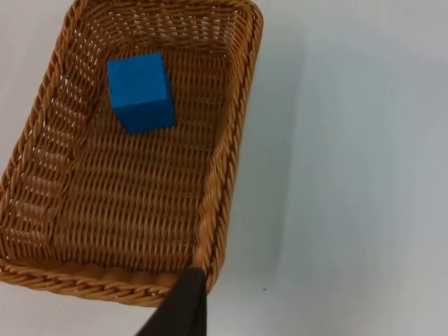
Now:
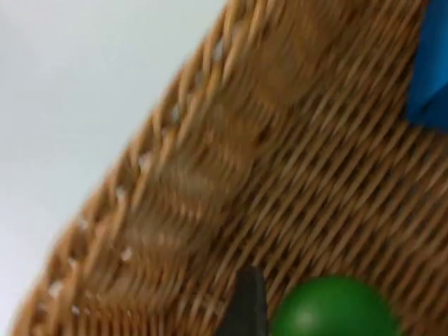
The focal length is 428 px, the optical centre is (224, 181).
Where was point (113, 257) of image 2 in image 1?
[11, 213]
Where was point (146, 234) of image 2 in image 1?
[23, 204]
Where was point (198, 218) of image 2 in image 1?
[48, 196]
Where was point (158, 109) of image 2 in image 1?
[11, 155]
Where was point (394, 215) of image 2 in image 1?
[134, 170]
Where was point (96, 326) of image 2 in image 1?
[13, 243]
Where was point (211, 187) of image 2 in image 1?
[50, 182]
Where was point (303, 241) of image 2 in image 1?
[101, 193]
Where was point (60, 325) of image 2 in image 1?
out of view
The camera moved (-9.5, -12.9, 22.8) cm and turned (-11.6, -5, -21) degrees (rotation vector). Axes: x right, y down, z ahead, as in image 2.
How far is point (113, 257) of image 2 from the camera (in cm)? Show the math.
Match in image 1: (11, 213)
Lens distortion: small
Without the rotation = (11, 213) rotated by (11.6, 5, 21) degrees = (69, 57)
Parallax in y = 57 − 257 = -200 px
Pixels from centre = 57 − 181 = -124 px
Depth = (focal length × move down − pixels from centre × move ahead) / parallax = (428 × (-12.9) − (-124) × 22.8) / (-200) = (-5521.2 − (-2827.2)) / (-200) = -2694 / (-200) = 13.5 cm
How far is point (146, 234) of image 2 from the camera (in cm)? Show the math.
Match in image 1: (23, 204)
Lens distortion: small
Without the rotation = (23, 204) rotated by (11.6, 5, 21) degrees = (82, 53)
Parallax in y = 53 − 234 = -181 px
Pixels from centre = 53 − 181 = -128 px
Depth = (focal length × move down − pixels from centre × move ahead) / parallax = (428 × (-12.9) − (-128) × 22.8) / (-181) = (-5521.2 − (-2918.4)) / (-181) = -2602.8 / (-181) = 14.4 cm
